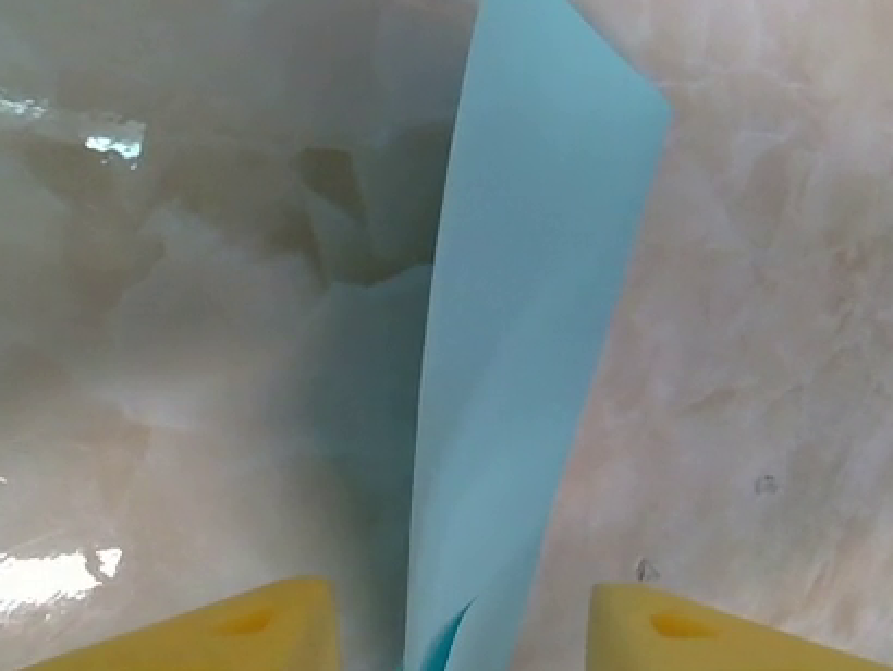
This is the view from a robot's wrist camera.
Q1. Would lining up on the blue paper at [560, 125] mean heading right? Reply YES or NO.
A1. YES.

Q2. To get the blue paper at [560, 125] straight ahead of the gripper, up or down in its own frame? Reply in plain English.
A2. In the tool frame, pointing straight at the blue paper at [560, 125] requires the gripper to move up.

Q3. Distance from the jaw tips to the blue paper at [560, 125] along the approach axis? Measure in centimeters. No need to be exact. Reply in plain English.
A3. Projected onto the approach axis, the distance from the fingertips to the blue paper at [560, 125] comes to 8 cm.

